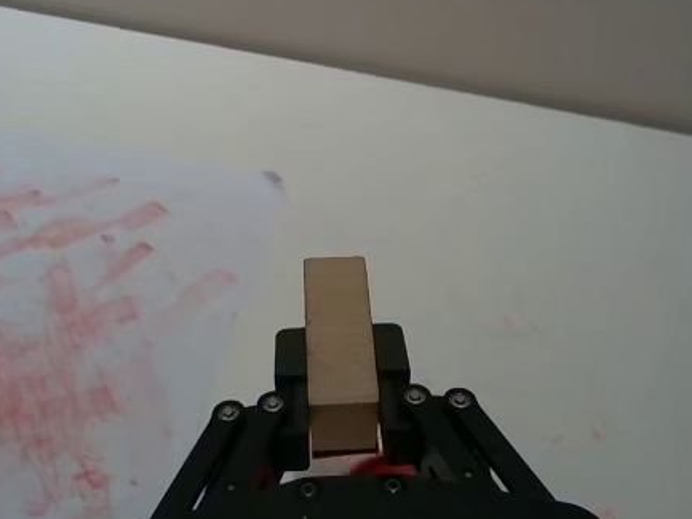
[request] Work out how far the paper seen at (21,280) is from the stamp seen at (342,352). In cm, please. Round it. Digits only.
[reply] 19
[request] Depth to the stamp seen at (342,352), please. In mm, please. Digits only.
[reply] 159
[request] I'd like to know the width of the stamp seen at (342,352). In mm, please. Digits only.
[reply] 18
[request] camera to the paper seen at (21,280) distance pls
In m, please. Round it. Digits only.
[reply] 0.28
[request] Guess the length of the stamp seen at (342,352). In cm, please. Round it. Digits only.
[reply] 5
